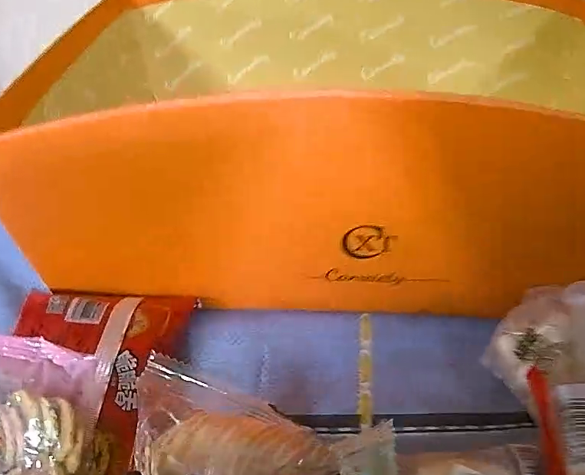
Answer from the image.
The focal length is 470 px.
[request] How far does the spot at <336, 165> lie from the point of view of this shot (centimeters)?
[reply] ~15.9 cm.
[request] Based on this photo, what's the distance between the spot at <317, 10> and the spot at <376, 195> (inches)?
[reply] ~8.4 in.
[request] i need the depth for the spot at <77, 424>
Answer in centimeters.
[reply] ~14.9 cm.
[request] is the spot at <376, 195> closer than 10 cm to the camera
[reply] No.
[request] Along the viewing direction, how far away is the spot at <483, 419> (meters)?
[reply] ~0.180 m.
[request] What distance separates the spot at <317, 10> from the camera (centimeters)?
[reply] ~31.8 cm.
